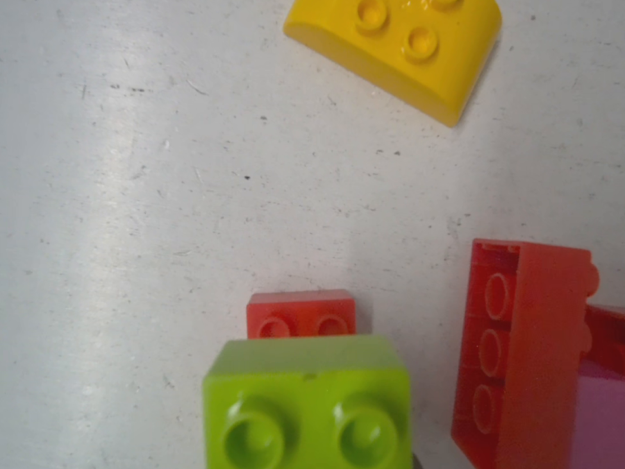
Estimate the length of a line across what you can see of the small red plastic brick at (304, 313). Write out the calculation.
True size ≈ 3.1 cm
Endpoints: (246, 316), (355, 312)
Apparent size = √((355 − 246)² + (316 − 312)²) = 109 px
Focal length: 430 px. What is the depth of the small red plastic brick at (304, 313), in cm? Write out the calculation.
Depth = focal length × true size / apparent size = 430 × 3.1 / 109 = 12.2 cm
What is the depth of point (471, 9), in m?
0.128
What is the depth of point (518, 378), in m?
0.117
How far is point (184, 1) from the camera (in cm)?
13.9
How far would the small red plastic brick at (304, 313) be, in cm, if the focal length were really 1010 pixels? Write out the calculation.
Depth = focal length × true size / apparent size = 1010 × 3.1 / 109 = 28.7 cm
